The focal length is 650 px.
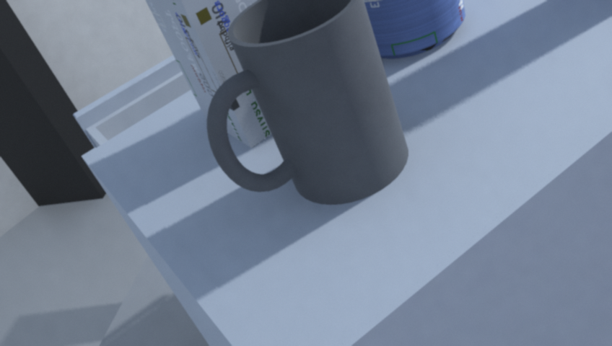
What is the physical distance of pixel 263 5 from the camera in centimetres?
35.4

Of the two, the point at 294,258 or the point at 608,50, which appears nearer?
the point at 294,258

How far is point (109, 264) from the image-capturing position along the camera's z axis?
2422mm

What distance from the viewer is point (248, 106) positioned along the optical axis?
1.388 ft

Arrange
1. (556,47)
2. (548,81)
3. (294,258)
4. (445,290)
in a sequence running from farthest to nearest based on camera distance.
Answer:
1. (556,47)
2. (548,81)
3. (294,258)
4. (445,290)

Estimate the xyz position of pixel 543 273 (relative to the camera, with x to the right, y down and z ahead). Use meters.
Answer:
(0.128, 0.054, 0.347)

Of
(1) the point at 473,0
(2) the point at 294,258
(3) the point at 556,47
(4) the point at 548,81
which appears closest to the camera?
(2) the point at 294,258

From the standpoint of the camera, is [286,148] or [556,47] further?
[556,47]

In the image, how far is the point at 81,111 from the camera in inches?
24.43

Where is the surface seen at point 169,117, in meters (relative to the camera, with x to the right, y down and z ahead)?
(-0.108, -0.044, 0.513)

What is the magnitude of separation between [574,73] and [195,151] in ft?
0.83

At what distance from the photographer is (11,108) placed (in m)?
2.57

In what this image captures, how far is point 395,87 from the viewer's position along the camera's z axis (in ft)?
1.43

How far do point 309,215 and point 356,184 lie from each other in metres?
0.03

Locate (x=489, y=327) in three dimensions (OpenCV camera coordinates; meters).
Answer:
(0.096, 0.081, 0.337)

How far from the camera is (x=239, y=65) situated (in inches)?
16.10

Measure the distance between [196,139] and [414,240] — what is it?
21.1 cm

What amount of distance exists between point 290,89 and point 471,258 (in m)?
0.12

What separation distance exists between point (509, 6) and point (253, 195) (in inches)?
9.42

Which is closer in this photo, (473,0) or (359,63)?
(359,63)

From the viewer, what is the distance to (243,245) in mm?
360

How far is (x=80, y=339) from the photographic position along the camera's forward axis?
2152mm

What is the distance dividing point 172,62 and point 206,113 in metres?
0.19
